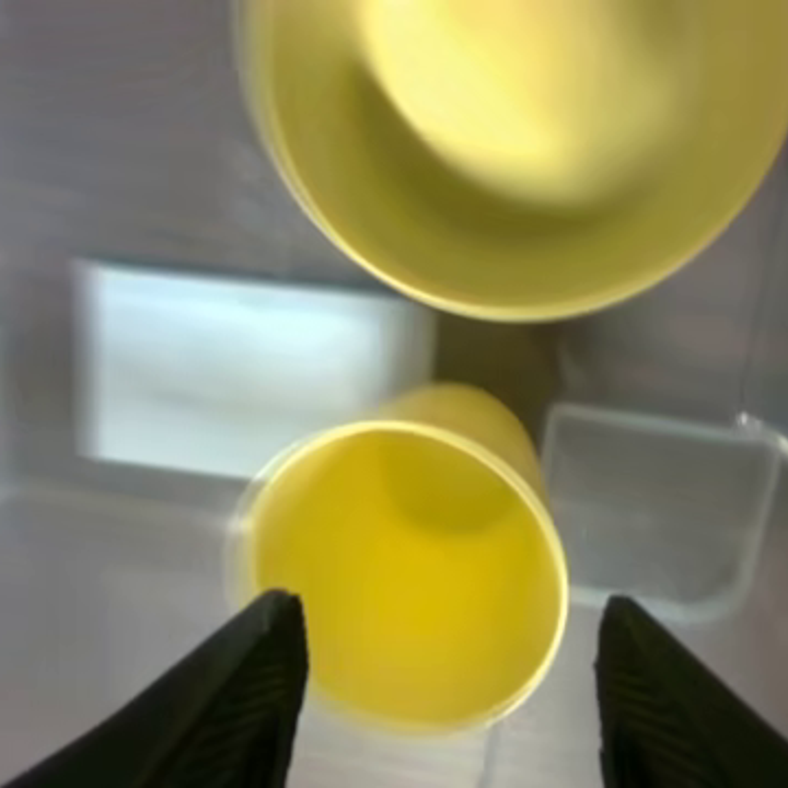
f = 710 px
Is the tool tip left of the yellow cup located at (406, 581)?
No
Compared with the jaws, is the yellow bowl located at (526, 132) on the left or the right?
Right
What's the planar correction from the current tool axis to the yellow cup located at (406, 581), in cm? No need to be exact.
1 centimeter left; 8 centimeters down
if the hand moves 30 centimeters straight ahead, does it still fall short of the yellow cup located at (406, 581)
No
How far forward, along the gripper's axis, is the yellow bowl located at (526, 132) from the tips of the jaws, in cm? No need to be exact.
14 centimeters
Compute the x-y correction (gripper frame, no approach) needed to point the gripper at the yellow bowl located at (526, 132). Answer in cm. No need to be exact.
2 centimeters right; 5 centimeters up
